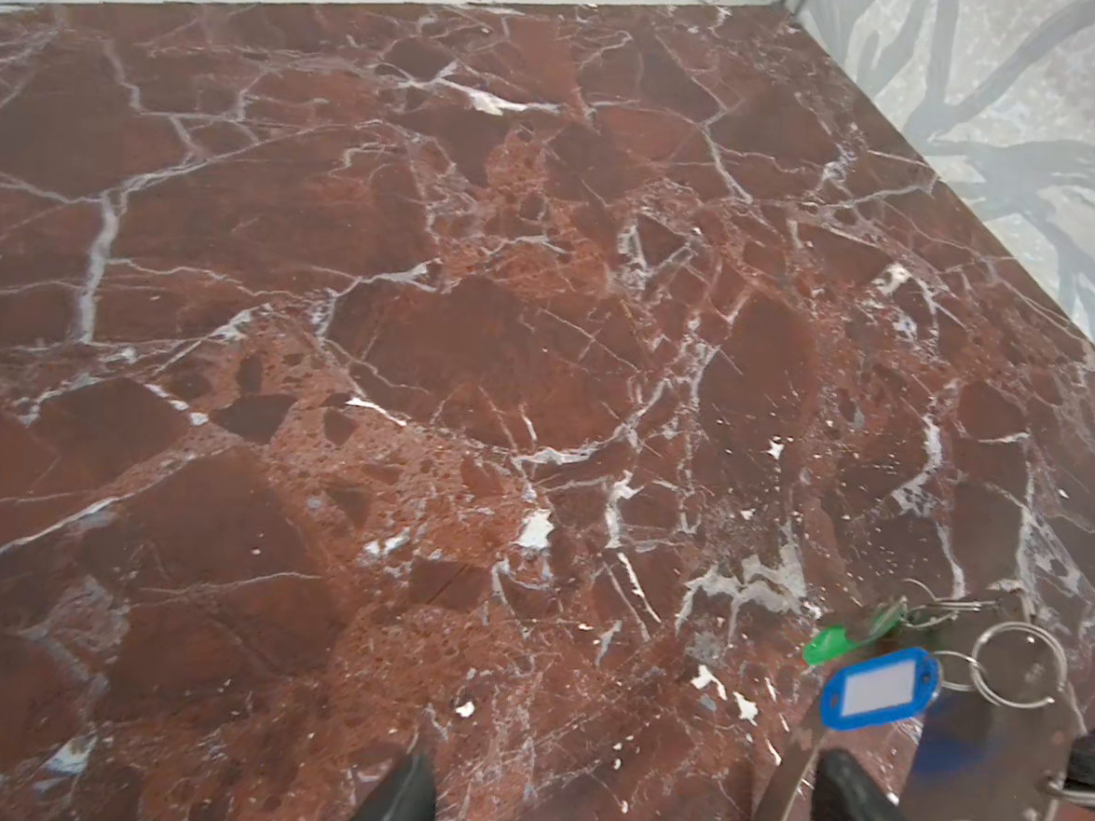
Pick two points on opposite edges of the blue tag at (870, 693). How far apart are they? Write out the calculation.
Physical size ≈ 3.9 cm
Edge pixels: (821, 709), (939, 673)
Size in the image = √((939 − 821)² + (709 − 673)²) = 123 px
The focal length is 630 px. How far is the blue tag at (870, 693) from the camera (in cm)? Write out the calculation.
Depth = focal length × physical size ÷ size in the image = 630 × 3.9 ÷ 123 = 20.0 cm
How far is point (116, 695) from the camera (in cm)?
21.2
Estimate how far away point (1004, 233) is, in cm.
66.8
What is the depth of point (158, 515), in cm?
24.2
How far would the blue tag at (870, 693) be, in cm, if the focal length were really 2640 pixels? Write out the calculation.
Depth = focal length × physical size ÷ size in the image = 2640 × 3.9 ÷ 123 = 83.7 cm
